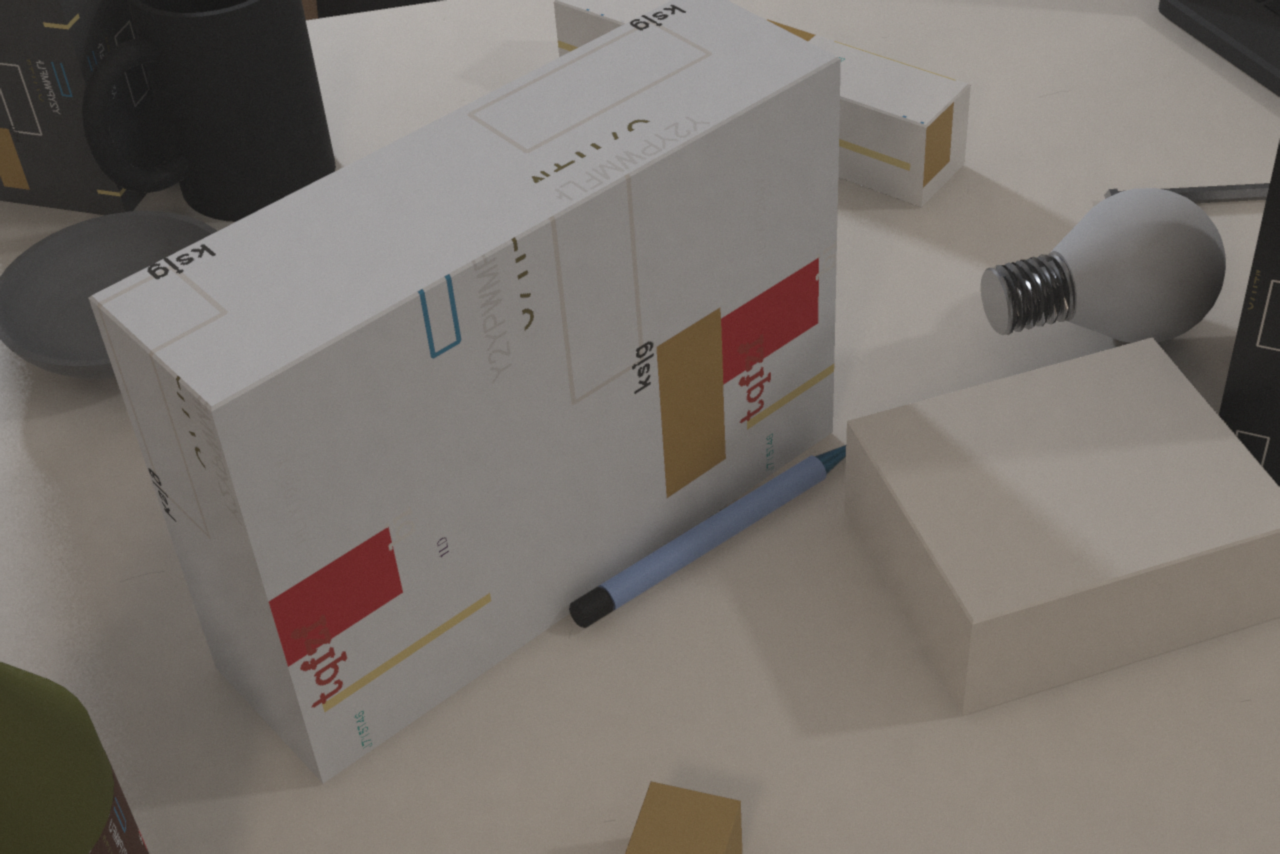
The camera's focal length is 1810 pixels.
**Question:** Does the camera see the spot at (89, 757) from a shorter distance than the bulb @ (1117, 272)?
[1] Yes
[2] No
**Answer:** [1]

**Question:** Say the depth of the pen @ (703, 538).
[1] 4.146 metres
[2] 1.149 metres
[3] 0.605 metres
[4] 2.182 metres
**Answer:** [3]

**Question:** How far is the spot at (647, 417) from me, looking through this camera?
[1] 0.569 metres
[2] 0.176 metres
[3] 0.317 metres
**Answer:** [1]

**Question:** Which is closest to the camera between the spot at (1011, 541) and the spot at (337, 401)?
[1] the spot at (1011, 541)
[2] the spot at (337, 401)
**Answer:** [2]

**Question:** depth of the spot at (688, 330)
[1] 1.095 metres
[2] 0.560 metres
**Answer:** [2]

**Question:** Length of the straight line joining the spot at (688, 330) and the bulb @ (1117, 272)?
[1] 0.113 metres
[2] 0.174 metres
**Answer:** [2]

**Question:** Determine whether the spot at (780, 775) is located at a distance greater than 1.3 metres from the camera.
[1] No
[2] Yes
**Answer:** [1]

